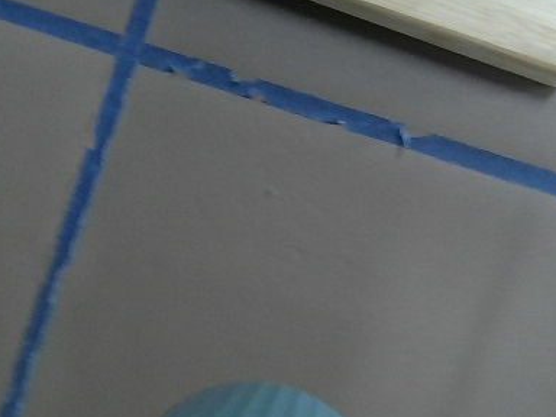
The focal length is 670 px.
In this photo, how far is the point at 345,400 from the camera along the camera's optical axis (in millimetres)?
285

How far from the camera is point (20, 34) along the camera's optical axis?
0.315 m

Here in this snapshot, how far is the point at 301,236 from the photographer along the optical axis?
29.3 centimetres

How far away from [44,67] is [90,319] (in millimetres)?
115

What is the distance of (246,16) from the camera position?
30.3cm

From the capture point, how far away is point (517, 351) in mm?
278

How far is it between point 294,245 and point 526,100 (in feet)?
0.390

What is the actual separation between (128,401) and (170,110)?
13.0 centimetres

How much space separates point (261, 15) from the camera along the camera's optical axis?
30.2 cm

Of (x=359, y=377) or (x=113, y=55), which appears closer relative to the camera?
(x=359, y=377)

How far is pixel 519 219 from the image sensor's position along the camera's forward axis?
0.926 ft

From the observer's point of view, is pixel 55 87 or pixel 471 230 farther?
pixel 55 87

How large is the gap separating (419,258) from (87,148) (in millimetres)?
155

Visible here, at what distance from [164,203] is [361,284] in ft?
0.308

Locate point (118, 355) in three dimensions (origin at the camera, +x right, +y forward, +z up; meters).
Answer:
(-0.070, 0.299, -0.065)

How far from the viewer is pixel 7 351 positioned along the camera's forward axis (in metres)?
0.304

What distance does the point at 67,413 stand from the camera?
0.981 feet

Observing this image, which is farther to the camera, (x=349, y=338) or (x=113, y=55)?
(x=113, y=55)

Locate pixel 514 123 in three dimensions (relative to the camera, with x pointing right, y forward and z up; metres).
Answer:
(0.103, 0.285, 0.037)

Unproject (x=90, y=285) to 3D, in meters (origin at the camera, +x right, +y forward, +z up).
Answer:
(-0.082, 0.302, -0.034)

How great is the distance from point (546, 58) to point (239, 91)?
131 millimetres
